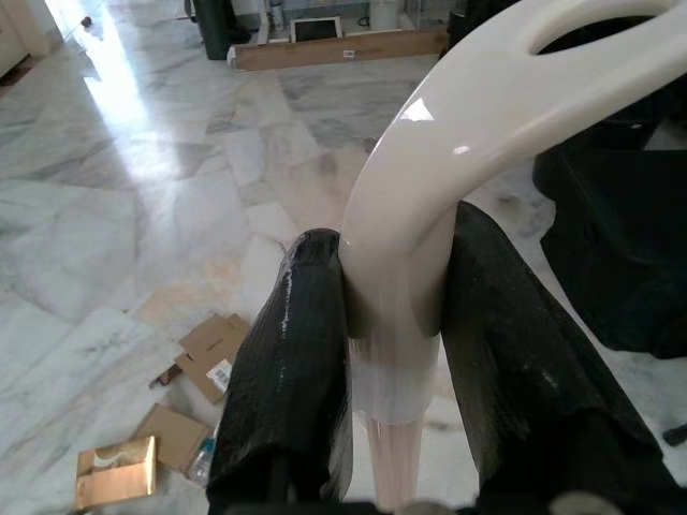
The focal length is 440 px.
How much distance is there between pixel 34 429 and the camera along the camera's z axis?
2.635 ft

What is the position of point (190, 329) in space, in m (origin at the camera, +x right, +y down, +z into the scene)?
(-0.334, 0.175, 0.939)

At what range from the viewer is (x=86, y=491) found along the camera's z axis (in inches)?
27.43

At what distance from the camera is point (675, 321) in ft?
2.595

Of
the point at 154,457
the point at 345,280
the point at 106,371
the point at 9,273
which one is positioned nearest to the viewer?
the point at 345,280

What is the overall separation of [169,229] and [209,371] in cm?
50.2

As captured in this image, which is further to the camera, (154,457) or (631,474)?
(154,457)

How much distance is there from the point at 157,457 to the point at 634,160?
1085 mm

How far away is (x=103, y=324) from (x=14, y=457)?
28.4cm

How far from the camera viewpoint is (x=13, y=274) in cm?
109.3

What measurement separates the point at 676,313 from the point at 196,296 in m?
0.970

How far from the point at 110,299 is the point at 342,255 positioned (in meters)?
1.091

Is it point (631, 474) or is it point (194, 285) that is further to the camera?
point (194, 285)

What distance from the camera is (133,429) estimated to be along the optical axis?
2.590 ft

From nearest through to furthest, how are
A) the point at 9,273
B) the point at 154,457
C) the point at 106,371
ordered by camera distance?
the point at 154,457 → the point at 106,371 → the point at 9,273

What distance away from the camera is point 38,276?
1081 millimetres

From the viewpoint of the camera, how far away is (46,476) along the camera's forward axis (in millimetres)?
742

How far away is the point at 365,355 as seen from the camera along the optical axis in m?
0.089

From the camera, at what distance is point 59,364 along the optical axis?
0.897 m

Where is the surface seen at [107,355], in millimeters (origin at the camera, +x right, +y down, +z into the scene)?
(-495, 223, 904)

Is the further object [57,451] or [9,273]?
[9,273]

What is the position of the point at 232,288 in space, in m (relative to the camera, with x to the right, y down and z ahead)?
(-0.262, 0.090, 1.016)

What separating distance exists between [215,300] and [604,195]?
844 millimetres
